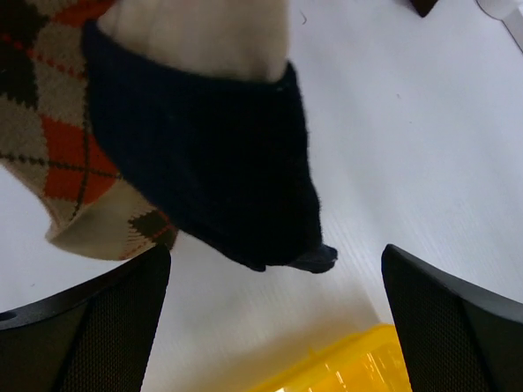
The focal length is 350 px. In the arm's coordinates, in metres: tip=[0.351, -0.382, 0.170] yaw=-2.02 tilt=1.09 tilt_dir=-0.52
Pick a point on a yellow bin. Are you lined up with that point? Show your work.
Yellow bin: pixel (354, 382)
Where the gripper would land if lowered vertically: (253, 271)
Error right in the picture ~ 0.085 m
Error up in the picture ~ -0.091 m
Picture right, in the arm's axes = (cos(yaw), sin(yaw)) = (cos(-2.02), sin(-2.02)) = (-0.434, -0.901)
Picture up, in the arm's axes = (-sin(yaw), cos(yaw)) = (0.901, -0.434)
Move = error right * picture right + error up * picture up = 0.085 * (-0.434, -0.901) + (-0.091) * (0.901, -0.434) = (-0.119, -0.037) m
Target = tip + move = (0.351, -0.382) + (-0.119, -0.037) = (0.232, -0.419) m
Length of the move = sqrt((-0.119)**2 + (-0.037)**2) = 0.125 m
Lined up (within 0.02 m)? 0.125 >= 0.02, so no
